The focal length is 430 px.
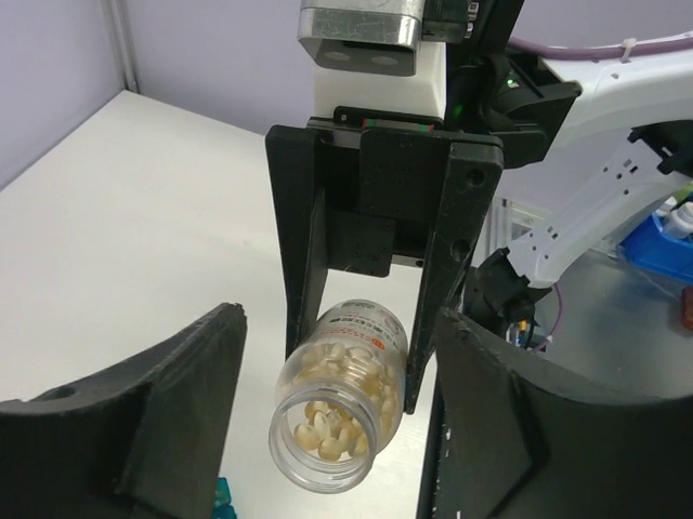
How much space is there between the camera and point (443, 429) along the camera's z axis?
0.550 metres

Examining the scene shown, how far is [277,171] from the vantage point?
18.9cm

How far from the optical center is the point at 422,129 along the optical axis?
185 millimetres

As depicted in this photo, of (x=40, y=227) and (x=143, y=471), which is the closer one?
(x=143, y=471)

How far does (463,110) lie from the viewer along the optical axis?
0.268 meters

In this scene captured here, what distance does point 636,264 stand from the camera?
803 mm

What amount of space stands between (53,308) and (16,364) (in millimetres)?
79

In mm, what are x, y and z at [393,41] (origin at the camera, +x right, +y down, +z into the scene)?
(15, -73, 140)

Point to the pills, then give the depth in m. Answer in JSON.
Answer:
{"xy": [325, 427], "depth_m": 0.143}

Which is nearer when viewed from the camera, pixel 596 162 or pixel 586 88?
pixel 586 88

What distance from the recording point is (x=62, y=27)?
0.666 m

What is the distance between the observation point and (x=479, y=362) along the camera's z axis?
0.097 m

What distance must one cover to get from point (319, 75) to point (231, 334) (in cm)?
11.9

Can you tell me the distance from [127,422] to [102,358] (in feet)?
1.746

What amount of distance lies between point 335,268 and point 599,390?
189 mm

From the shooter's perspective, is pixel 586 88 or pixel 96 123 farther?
pixel 96 123

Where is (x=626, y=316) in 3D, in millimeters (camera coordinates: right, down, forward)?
(485, 95, 733)

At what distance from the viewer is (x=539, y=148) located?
28.2 centimetres
